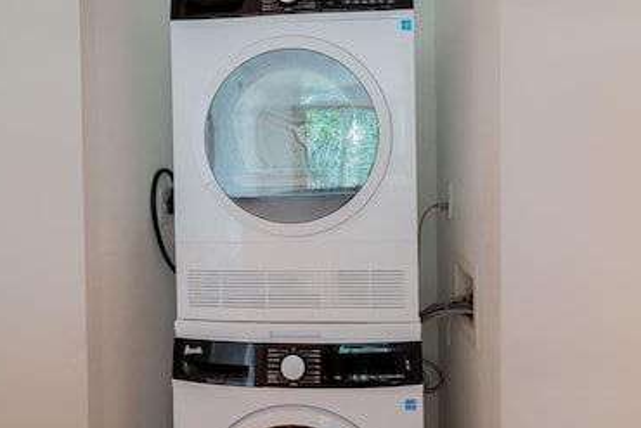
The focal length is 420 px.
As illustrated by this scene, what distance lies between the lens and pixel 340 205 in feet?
4.04

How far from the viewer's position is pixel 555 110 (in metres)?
0.86

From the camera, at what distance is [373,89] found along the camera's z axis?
117cm

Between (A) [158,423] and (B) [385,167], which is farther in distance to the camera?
(A) [158,423]

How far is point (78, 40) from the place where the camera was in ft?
3.30

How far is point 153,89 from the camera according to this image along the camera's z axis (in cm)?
143

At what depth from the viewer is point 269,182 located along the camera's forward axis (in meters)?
1.28

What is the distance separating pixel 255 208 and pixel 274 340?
38 centimetres

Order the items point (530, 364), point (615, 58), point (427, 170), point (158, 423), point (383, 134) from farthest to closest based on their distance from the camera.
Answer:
1. point (427, 170)
2. point (158, 423)
3. point (383, 134)
4. point (530, 364)
5. point (615, 58)

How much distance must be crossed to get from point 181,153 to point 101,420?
2.48ft

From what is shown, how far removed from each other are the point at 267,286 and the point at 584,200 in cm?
81

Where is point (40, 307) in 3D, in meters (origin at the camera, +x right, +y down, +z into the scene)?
(-0.69, 0.22, 1.06)

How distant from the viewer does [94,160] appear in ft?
3.66

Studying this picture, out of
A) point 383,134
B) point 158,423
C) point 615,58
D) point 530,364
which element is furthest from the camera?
point 158,423

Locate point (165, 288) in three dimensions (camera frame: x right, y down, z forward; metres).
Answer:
(-0.57, 0.26, 1.57)

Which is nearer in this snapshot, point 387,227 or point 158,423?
point 387,227

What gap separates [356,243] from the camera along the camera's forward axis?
1218 mm

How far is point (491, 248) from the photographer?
3.51ft

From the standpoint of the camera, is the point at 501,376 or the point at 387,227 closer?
the point at 501,376

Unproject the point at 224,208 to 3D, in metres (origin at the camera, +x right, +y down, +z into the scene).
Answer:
(-0.28, -0.02, 1.23)

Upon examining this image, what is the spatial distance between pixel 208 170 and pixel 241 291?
0.36 metres

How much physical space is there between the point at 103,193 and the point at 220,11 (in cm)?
62

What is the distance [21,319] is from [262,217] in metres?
0.64
